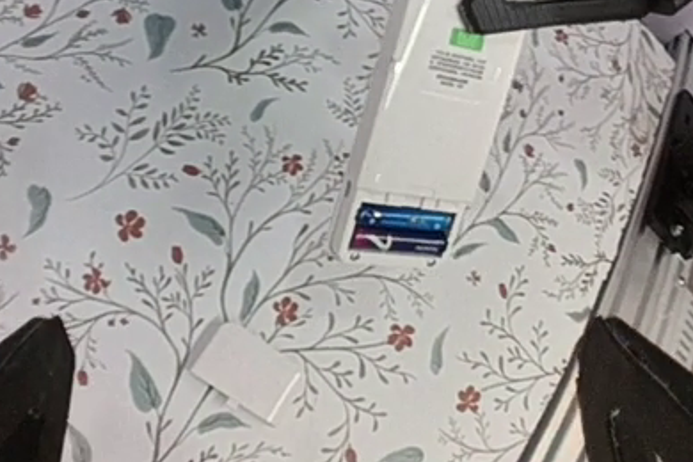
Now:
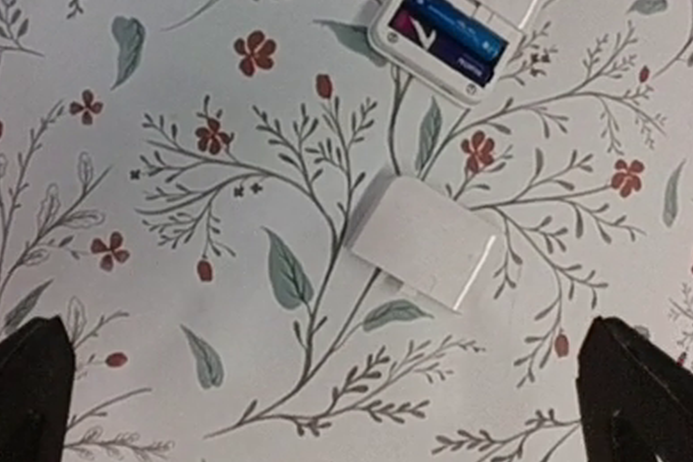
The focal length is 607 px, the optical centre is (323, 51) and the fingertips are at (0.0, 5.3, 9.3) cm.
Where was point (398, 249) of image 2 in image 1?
[226, 374]
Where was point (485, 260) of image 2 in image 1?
[291, 388]
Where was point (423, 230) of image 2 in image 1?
[244, 362]
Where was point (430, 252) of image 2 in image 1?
[249, 378]
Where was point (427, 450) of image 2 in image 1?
out of view
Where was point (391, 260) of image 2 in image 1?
[221, 381]
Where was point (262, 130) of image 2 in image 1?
[130, 281]
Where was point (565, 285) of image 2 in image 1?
[352, 412]
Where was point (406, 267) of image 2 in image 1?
[232, 387]
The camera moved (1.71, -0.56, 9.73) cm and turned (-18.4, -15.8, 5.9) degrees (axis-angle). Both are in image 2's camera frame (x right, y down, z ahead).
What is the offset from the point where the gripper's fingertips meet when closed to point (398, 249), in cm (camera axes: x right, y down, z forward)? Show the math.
In image 1: (226, 374)
Lens distortion: too large to triangulate
Estimated depth: about 21.0 cm
Right of the camera: about 2.7 cm
Down from the camera: about 7.2 cm
Offset = (right, down, depth) - fingertips = (2.7, 7.2, 21.0) - (0.0, 5.3, 9.3) = (2.7, 1.9, 11.7) cm
Between the fingers? no
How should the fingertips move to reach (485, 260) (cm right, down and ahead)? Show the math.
In image 1: (291, 388)
Lens distortion: too large to triangulate
Estimated depth: about 21.8 cm
Right of the camera: about 6.2 cm
Down from the camera: about 8.0 cm
Offset = (right, down, depth) - fingertips = (6.2, 8.0, 21.8) - (0.0, 5.3, 9.3) = (6.2, 2.7, 12.5) cm
Between the fingers? no
